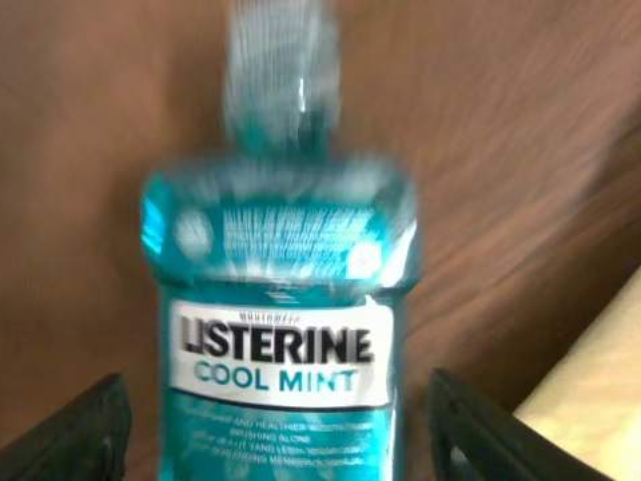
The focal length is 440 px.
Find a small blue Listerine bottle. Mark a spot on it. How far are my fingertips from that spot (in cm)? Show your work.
Where the fingertips would meet: pixel (275, 394), depth: about 9.5 cm
Small blue Listerine bottle: pixel (281, 226), depth: about 10.6 cm
Ahead = object depth - fingertip depth = 10.6 - 9.5 = 1.1 cm
Right of the fingertips: about 0.1 cm
Down from the fingertips: about -3.7 cm
Straight-line distance = sqrt(ahead^2 + right^2 + down^2) = sqrt(1.1^2 + 0.1^2 + (-3.7)^2) = 3.9 cm
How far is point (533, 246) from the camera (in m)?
0.131
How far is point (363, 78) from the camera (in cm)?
14.0
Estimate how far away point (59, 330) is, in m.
0.167
